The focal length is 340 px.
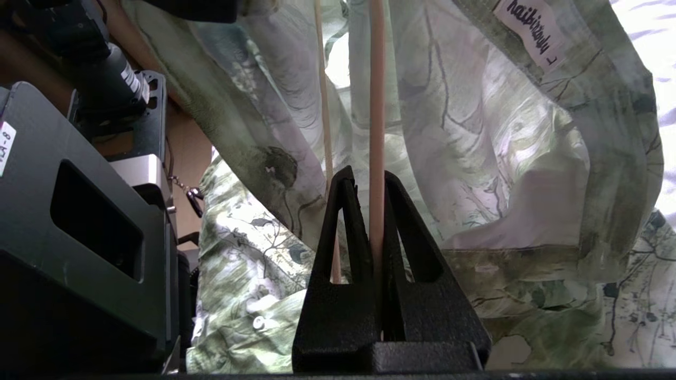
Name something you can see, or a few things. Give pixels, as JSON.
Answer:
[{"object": "hanger", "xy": [376, 131]}, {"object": "shirt", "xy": [506, 174]}]

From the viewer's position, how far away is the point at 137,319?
1.072ft

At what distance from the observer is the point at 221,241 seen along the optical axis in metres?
0.416

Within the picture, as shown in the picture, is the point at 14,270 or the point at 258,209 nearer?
the point at 14,270

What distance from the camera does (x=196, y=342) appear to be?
0.379 m

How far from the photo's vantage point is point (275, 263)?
35.8cm

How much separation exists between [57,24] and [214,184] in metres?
0.295

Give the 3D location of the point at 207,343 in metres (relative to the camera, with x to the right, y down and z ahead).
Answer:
(-0.138, 0.161, 0.354)

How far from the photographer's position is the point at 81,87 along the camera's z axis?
0.513 m

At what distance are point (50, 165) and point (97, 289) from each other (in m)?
0.107

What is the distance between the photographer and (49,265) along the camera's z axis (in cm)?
23.4

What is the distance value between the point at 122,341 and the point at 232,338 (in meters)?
0.106

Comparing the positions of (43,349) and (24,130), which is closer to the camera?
(24,130)

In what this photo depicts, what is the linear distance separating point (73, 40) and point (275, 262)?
16.87 inches

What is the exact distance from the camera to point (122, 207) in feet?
1.162

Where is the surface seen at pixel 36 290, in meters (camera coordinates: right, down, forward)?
(-0.212, 0.069, 0.234)

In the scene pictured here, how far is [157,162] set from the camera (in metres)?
0.487

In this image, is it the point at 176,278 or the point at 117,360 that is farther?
the point at 176,278
